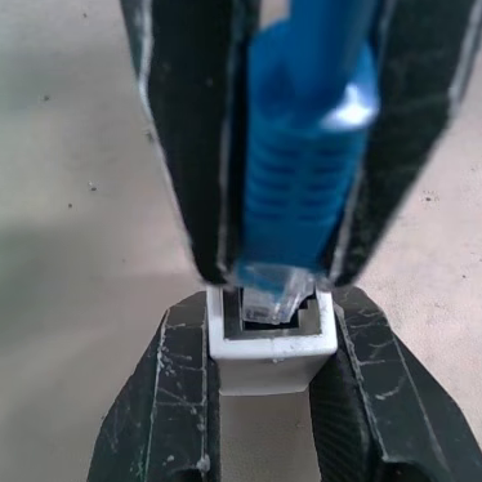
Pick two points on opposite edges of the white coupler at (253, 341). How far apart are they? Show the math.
Real span ≈ 1.9 cm
Opposite edges: (208, 341), (337, 341)
Apparent span = 337 - 208 = 129 px
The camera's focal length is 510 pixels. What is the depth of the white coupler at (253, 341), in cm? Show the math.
Depth = focal length × real span / apparent span = 510 × 1.9 / 129 = 7.5 cm
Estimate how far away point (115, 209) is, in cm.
11.2
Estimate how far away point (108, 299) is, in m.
0.105
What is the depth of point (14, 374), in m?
0.101
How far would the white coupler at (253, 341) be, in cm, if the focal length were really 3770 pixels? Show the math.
Depth = focal length × real span / apparent span = 3770 × 1.9 / 129 = 55.5 cm
